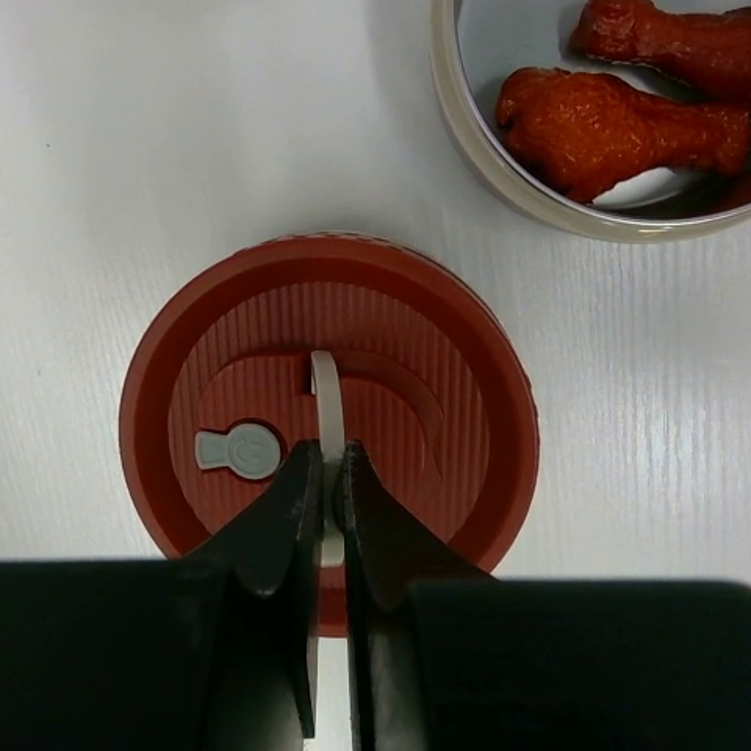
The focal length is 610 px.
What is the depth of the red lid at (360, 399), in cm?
15.5
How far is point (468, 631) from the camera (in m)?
0.032
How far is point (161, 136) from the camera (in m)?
0.213
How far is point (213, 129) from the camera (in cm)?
21.0
